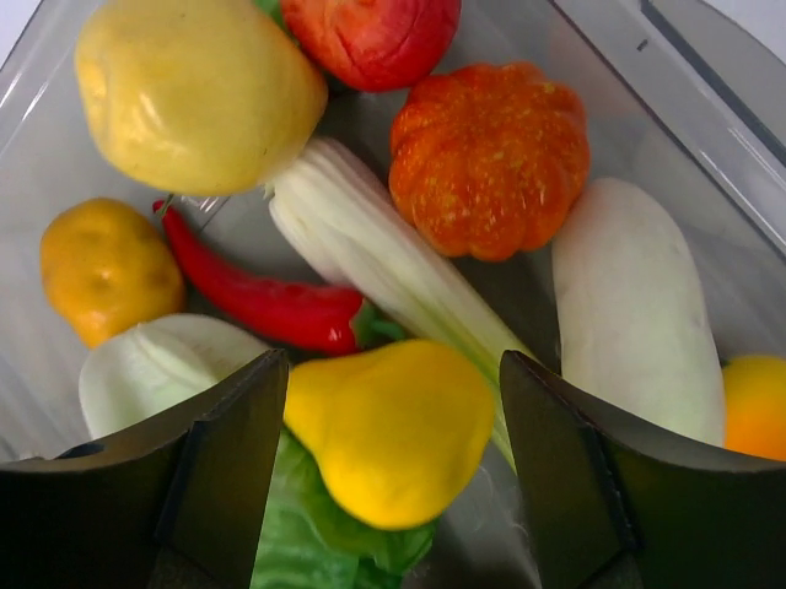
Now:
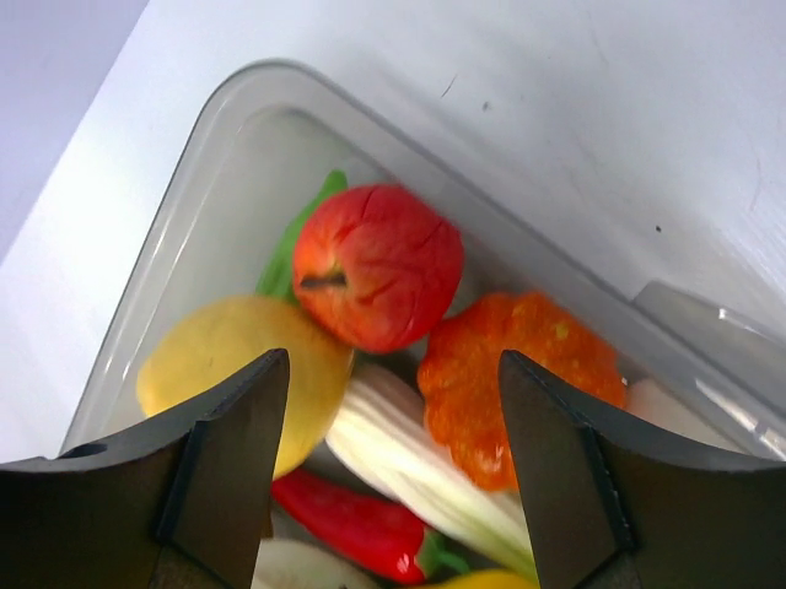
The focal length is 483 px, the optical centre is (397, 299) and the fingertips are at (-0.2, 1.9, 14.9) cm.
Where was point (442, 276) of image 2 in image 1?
[444, 9]
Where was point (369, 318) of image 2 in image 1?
[364, 21]
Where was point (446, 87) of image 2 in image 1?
out of view
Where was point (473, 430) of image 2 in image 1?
[447, 162]
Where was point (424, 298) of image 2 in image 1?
[425, 18]
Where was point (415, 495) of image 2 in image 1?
[359, 263]
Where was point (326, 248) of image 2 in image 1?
out of view
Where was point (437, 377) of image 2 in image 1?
[417, 117]
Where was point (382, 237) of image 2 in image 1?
out of view
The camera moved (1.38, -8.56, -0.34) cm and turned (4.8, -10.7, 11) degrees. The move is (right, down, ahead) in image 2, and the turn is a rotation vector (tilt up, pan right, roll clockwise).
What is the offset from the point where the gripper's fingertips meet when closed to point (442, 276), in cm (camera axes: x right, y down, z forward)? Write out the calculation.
Match in image 1: (444, 9)
Lens distortion: small
Without the rotation = (444, 9) rotated by (-4.8, 10.7, -11) degrees = (481, 43)
Disparity in y = 43 - 276 = -233 px
Pixels from centre = 43 - 299 = -256 px
Depth = (focal length · move down - pixels from centre · move ahead) / disparity = (483 · (-8.56) - (-256) · (-0.34)) / (-233) = (-4134.48 - 87.04) / (-233) = -4221.52 / (-233) = 18.1 cm
Right of the camera = (x - centre x) · depth / focal length = (442 - 397) · 18.1 / 483 = 1.7 cm
Down from the camera = (y - centre y) · depth / focal length = (276 - 299) · 18.1 / 483 = -0.9 cm
Offset = (right, down, depth) - fingertips = (1.7, -0.9, 18.1) - (-0.2, 1.9, 14.9) = (1.9, -2.8, 3.2) cm
Between the fingers? no
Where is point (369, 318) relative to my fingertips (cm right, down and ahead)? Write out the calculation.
Match in image 1: (364, 21)
Lens distortion: small
Without the rotation = (364, 21) rotated by (-4.8, 10.7, -11) degrees = (407, 76)
Disparity in y = 76 - 318 = -242 px
Pixels from centre = 76 - 299 = -223 px
Depth = (focal length · move down - pixels from centre · move ahead) / disparity = (483 · (-8.56) - (-223) · (-0.34)) / (-242) = (-4134.48 - 75.82) / (-242) = -4210.3 / (-242) = 17.4 cm
Right of the camera = (x - centre x) · depth / focal length = (369 - 397) · 17.4 / 483 = -1.0 cm
Down from the camera = (y - centre y) · depth / focal length = (318 - 299) · 17.4 / 483 = 0.7 cm
Offset = (right, down, depth) - fingertips = (-1.0, 0.7, 17.4) - (-0.2, 1.9, 14.9) = (-0.8, -1.2, 2.5) cm
Between the fingers? no
